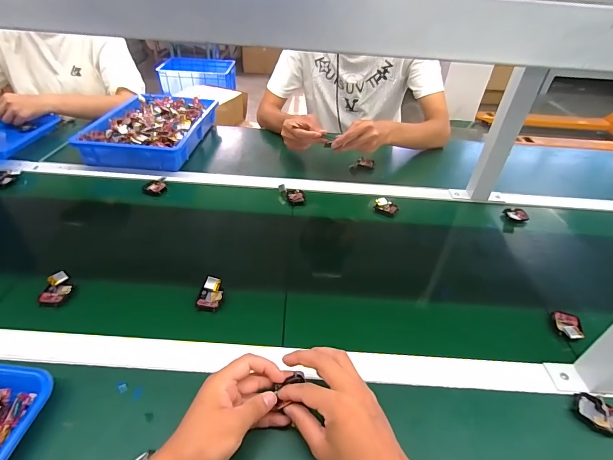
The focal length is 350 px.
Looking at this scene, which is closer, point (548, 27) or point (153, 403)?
point (548, 27)

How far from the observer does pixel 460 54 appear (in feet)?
0.802

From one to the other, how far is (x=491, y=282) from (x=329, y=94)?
0.657m

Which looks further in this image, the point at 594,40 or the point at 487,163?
the point at 487,163

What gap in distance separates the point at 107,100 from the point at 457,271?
3.468 feet

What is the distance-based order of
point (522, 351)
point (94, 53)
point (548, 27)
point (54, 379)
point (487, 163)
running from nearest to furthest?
point (548, 27) → point (54, 379) → point (522, 351) → point (487, 163) → point (94, 53)

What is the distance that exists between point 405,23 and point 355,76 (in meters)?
0.773

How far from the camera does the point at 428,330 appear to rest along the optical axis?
2.425ft

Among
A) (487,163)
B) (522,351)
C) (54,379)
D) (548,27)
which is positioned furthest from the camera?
(487,163)

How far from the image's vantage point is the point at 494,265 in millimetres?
688

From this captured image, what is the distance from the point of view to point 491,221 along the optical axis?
0.721m

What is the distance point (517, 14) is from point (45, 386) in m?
0.544

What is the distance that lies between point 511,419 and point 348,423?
23.3cm

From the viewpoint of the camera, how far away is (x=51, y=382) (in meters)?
0.384

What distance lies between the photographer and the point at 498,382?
1.459 ft

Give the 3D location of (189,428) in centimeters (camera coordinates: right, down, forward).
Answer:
(-10.7, 18.2, 31.8)

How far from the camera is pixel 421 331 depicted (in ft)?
2.461

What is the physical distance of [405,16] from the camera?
9.13 inches

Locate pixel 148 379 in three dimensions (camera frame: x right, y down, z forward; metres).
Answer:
(-0.191, 0.181, 0.420)

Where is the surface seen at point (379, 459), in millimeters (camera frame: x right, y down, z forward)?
(64, 200, 304)

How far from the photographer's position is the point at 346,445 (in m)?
0.306

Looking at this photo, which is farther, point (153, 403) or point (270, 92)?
point (270, 92)

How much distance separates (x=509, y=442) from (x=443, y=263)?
53.1 centimetres
